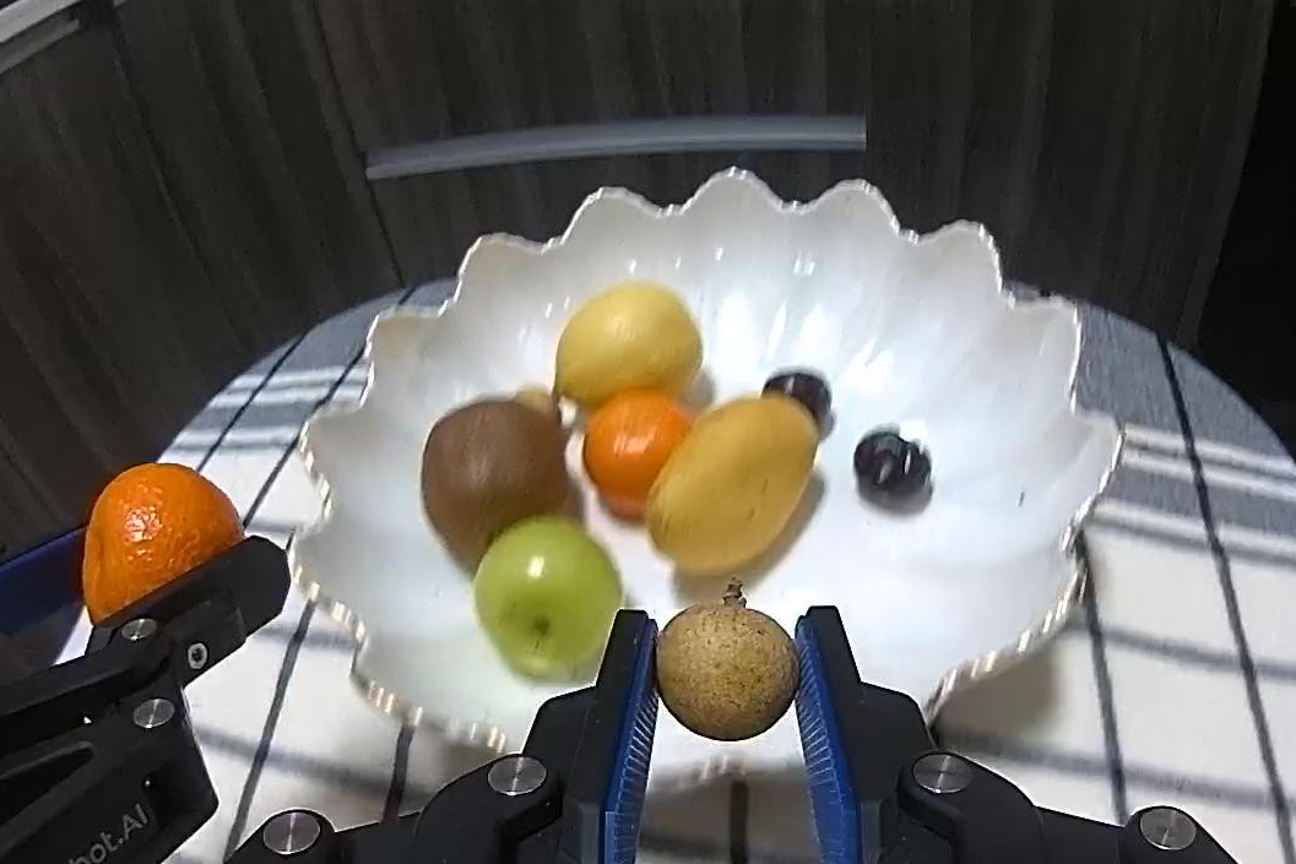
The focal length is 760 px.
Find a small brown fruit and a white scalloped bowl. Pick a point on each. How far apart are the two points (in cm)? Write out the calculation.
Small brown fruit: pixel (722, 653), depth ≈ 10.4 cm
White scalloped bowl: pixel (912, 327), depth ≈ 31.5 cm
Difference in the image plane ≈ 11.2 cm
Depth difference = 31.5 - 10.4 = 21.1 cm
Distance = √(difference in the image plane² + depth difference²) = √(11.2² + 21.1²) = 23.9 cm
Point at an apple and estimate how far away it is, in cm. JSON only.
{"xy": [545, 582], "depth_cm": 22.1}
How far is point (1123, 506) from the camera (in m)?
0.275
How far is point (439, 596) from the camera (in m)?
0.257
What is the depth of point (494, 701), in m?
0.219
